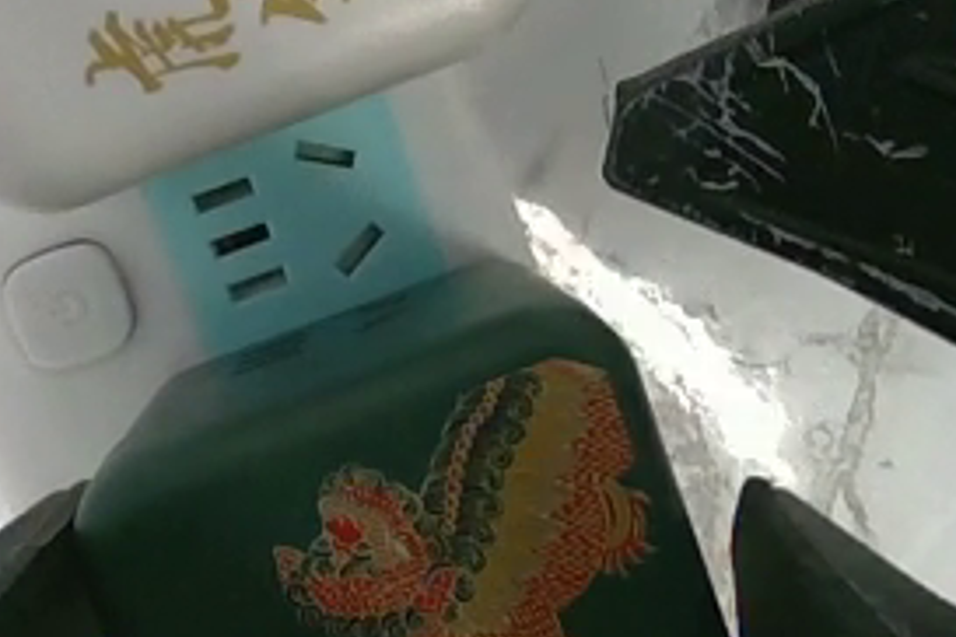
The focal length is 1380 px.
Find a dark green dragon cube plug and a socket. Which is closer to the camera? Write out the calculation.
Dark green dragon cube plug: pixel (393, 558), depth: about 12.9 cm
Socket: pixel (299, 225), depth: about 17.8 cm
Depths: 12.9 < 17.8
Closer: dark green dragon cube plug
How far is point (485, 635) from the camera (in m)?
0.130
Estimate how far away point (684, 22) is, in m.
0.215
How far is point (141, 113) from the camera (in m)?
0.126
